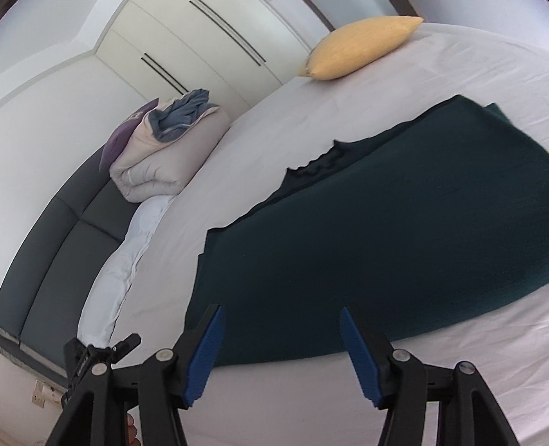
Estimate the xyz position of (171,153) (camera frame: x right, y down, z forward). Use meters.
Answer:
(-0.521, -0.359, 1.102)

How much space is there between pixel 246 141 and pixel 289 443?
0.85 metres

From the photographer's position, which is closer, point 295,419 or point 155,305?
point 295,419

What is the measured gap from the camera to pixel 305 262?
23.5 cm

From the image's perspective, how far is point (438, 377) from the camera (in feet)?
0.18

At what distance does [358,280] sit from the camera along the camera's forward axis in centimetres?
18.5

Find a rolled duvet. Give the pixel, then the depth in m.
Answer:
(163, 150), 1.094 m

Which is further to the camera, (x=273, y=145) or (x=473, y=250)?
(x=273, y=145)

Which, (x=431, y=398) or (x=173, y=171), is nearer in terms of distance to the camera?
(x=431, y=398)

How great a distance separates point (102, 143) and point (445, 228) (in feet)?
7.54

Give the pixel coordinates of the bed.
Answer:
[522,365]

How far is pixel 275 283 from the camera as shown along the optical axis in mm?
245

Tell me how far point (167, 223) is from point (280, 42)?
1859 mm

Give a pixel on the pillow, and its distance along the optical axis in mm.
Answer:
(363, 46), 492 mm

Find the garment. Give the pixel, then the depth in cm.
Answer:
(399, 224), 18.4 cm

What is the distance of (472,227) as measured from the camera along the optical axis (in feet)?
0.45

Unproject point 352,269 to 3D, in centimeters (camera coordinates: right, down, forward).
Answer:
(6.7, 3.9, 19.4)

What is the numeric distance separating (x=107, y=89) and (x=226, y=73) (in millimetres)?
1259

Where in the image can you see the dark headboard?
(57, 255)

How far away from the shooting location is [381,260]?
0.588 feet

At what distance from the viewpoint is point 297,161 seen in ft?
1.39

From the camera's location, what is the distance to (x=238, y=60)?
71.88 inches
